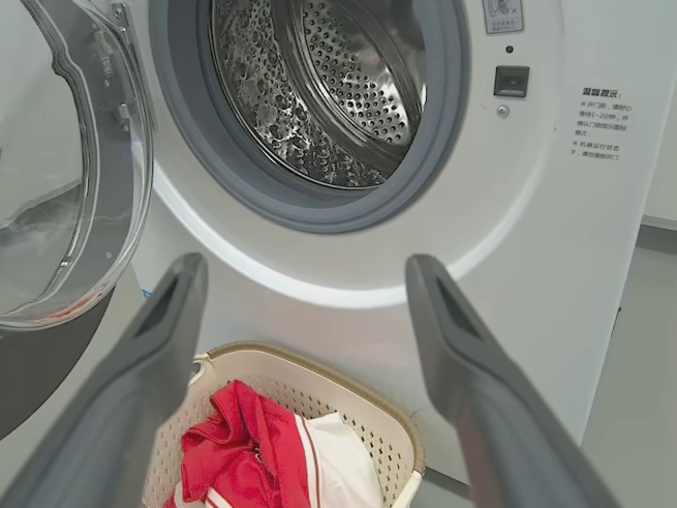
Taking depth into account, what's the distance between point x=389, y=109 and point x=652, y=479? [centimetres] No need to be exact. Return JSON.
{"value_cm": 52}
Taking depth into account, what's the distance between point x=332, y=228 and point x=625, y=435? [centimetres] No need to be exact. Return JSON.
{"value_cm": 47}
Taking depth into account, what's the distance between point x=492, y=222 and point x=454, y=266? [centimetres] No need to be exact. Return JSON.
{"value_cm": 5}
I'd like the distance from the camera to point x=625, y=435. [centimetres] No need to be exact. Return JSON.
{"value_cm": 66}
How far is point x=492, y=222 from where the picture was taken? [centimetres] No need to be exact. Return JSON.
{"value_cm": 43}
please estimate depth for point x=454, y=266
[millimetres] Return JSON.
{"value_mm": 458}
